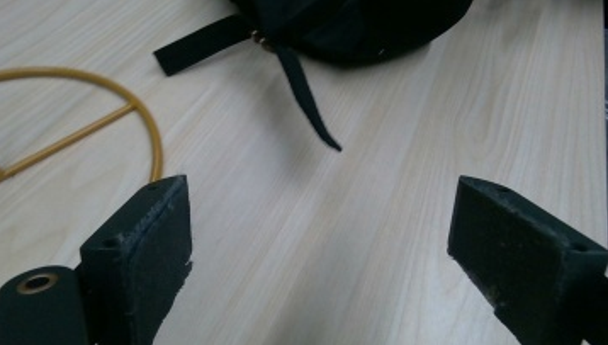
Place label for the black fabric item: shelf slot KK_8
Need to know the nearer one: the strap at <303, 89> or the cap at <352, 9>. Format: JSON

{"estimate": "strap"}

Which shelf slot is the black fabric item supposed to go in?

Shelf slot KK_8

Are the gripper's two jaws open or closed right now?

Open

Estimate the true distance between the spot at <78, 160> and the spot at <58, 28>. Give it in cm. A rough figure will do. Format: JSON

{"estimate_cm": 12}

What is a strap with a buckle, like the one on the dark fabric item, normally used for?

It is used to fasten something or adjust how tightly it fits.

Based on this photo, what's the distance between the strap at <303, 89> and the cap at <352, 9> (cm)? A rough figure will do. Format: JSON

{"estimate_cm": 8}

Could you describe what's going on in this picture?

Two dark gripper jaws reach in over a pale surface with a wood-grain pattern. A black fabric item with straps lies at the top, and a thin yellowish-brown ring with a bar across it is on the left. Nothing is between the jaws.

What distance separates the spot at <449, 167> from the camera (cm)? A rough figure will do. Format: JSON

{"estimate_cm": 21}

